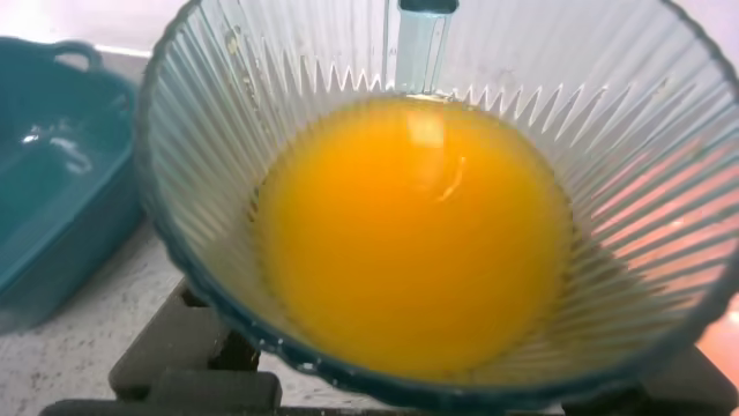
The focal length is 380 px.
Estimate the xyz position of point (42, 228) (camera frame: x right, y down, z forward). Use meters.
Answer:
(-0.253, 0.012, 0.289)

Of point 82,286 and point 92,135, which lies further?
point 92,135

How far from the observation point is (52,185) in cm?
30.7

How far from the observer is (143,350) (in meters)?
0.070

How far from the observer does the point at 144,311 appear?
0.259m

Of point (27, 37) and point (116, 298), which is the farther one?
point (27, 37)

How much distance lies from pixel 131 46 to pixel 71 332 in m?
0.288

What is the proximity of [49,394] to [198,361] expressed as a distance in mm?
248

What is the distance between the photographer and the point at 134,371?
0.220 ft

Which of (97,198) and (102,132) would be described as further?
(102,132)

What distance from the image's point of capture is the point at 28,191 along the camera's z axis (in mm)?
304

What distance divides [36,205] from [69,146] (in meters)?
0.055

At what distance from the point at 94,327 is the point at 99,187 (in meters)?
0.105

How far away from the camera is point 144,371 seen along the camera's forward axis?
67 millimetres

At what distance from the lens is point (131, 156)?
0.754 ft

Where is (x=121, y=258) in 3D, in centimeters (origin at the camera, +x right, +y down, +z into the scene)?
(-18.3, 3.4, 27.8)

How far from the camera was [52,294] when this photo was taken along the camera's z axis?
0.754 ft

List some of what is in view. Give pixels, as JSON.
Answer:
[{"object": "liquid", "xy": [416, 231]}, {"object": "cup", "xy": [208, 208]}]
